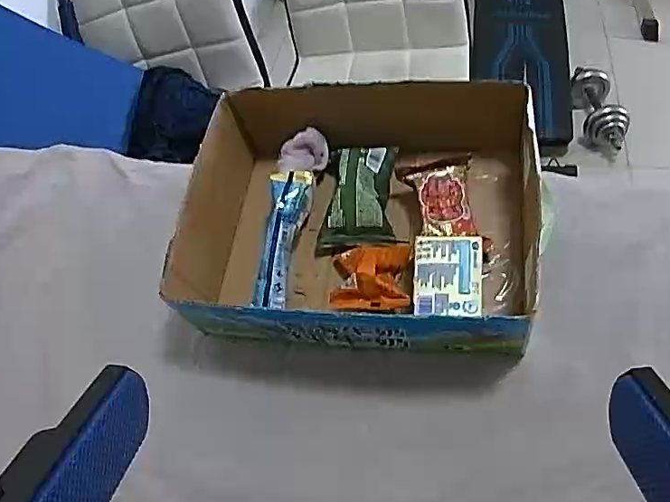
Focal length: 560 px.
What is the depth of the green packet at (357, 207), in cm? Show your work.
Real span ≈ 10.1 cm
Edge pixels: (356, 149), (358, 245)
Span in the image = √((358 − 356)² + (245 − 149)²) = 96 px
Distance = focal length × real span ÷ span in the image = 560 × 10.1 ÷ 96 = 58.9 cm
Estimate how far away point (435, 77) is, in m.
1.124
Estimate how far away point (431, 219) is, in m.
0.537
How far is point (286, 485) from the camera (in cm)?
45.0
